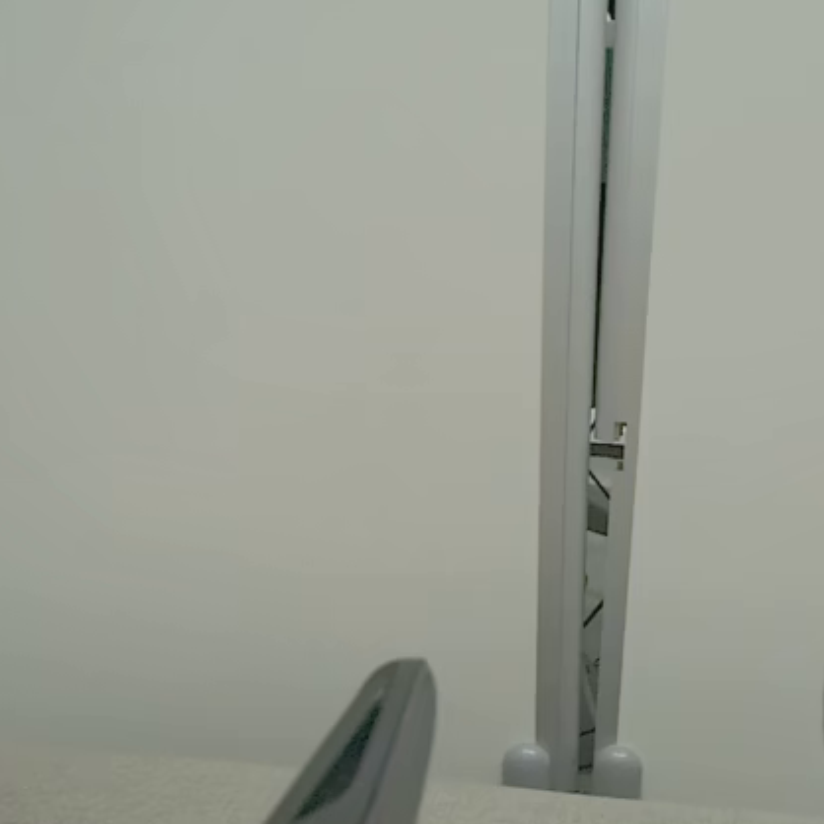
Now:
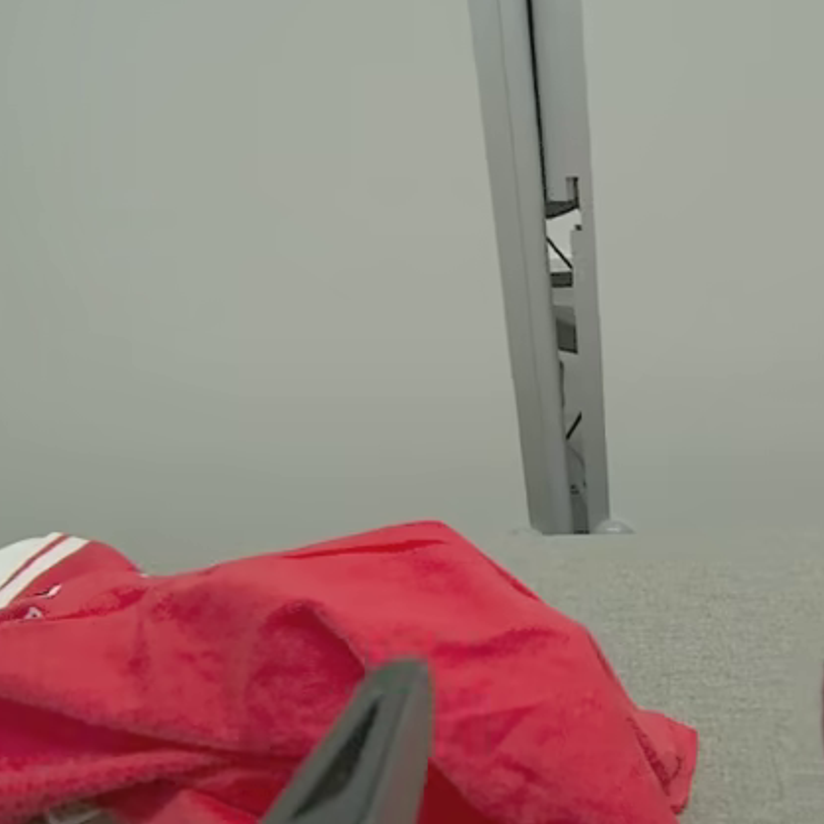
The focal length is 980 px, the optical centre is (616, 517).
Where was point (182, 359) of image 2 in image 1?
[208, 529]
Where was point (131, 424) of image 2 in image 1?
[146, 584]
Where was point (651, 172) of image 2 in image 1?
[696, 412]
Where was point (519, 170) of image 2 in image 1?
[568, 394]
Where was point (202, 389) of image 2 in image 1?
[223, 559]
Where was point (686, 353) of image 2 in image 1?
[710, 585]
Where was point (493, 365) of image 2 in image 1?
[517, 574]
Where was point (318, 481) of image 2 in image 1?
[323, 664]
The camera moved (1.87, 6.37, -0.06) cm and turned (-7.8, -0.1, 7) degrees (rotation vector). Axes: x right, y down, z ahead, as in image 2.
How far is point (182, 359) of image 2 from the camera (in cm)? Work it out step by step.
Same point in image 1: (208, 529)
Lens distortion: small
With the camera's turn undone = (208, 529) rotated by (7.8, 0.1, -7) degrees = (205, 445)
Parallax in y = 445 − 359 = 86 px
Pixels from centre = 445 − 517 = -72 px
Depth = (focal length × move down − pixels from centre × move ahead) / parallax = (980 × 6.37 − (-72) × (-0.06)) / 86 = (6242.6 − 4.32) / 86 = 6238.28 / 86 = 72.5 cm
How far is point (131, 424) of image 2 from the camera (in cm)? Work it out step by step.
Same point in image 1: (146, 584)
Lens distortion: small
With the camera's turn undone = (146, 584) rotated by (7.8, 0.1, -7) degrees = (153, 507)
Parallax in y = 507 − 424 = 83 px
Pixels from centre = 507 − 517 = -10 px
Depth = (focal length × move down − pixels from centre × move ahead) / parallax = (980 × 6.37 − (-10) × (-0.06)) / 83 = (6242.6 − 0.6) / 83 = 6242 / 83 = 75.2 cm
